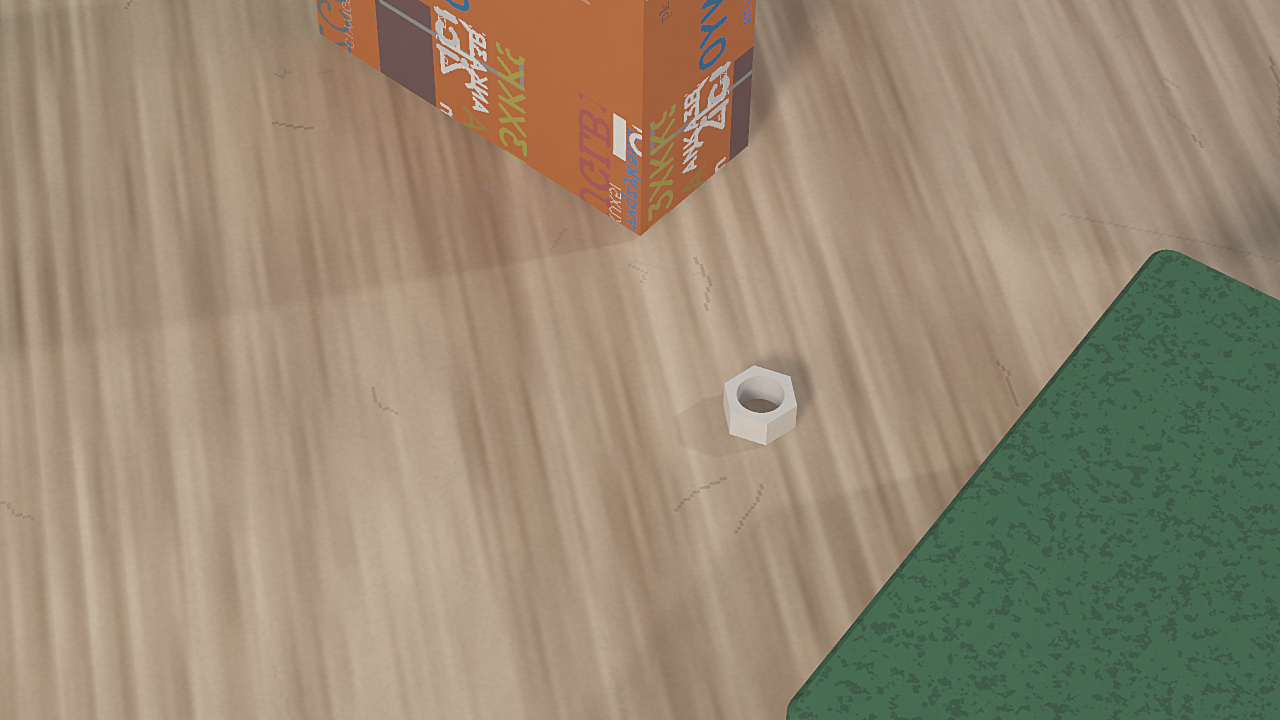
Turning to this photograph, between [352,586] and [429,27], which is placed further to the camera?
[429,27]

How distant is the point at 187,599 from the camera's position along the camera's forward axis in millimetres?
389

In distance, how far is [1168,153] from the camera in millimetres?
447

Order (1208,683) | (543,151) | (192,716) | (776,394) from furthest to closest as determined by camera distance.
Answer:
(543,151), (776,394), (192,716), (1208,683)

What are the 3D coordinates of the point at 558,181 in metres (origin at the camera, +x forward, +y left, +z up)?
(0.440, 0.013, 0.028)

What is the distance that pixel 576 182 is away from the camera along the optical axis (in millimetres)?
436

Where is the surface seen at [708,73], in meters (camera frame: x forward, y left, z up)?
(0.423, -0.010, 0.043)

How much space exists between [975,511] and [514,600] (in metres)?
0.071

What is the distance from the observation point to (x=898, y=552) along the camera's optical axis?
1.297 ft

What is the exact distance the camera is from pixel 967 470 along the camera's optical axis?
40.5 cm

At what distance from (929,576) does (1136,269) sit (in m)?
0.103

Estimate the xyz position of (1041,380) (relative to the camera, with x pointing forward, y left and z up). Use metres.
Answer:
(0.416, -0.059, -0.003)

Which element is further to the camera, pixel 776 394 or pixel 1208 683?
pixel 776 394

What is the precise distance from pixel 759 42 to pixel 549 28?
0.057 m

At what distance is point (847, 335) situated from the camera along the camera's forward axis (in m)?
0.422

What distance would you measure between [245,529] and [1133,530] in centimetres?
12.5

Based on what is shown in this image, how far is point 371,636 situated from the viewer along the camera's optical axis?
38.5 centimetres

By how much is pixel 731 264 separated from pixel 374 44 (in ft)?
0.230

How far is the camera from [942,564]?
34.6 cm

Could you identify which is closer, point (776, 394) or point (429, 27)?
point (776, 394)

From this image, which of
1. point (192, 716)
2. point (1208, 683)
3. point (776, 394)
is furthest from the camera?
point (776, 394)

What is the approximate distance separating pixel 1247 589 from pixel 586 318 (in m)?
0.119

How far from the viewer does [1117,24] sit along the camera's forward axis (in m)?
0.467
